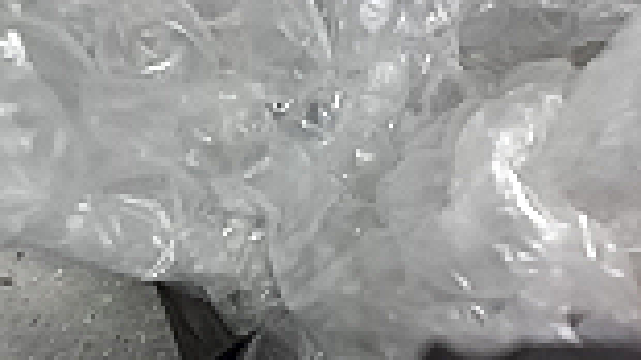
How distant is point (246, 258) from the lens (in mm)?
132

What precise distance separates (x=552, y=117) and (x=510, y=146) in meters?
0.018

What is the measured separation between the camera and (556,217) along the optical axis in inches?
4.15

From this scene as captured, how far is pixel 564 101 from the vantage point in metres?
0.118

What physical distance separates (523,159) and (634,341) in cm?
5.9

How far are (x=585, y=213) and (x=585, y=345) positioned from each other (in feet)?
0.118

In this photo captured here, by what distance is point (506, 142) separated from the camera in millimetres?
110

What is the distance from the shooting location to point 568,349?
0.318 ft

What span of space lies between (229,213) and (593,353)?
0.109 metres

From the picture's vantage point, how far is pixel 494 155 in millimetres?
109

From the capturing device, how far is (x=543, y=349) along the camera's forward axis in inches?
3.75

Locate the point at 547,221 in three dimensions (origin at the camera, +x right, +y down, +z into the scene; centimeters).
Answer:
(6.3, 1.1, 10.5)

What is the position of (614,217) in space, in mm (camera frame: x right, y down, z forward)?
(83, 11, 107)

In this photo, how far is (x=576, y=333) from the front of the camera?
0.353 feet

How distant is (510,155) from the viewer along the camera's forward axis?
4.28 inches

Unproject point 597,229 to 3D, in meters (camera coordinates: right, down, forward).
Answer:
(0.078, 0.014, 0.107)
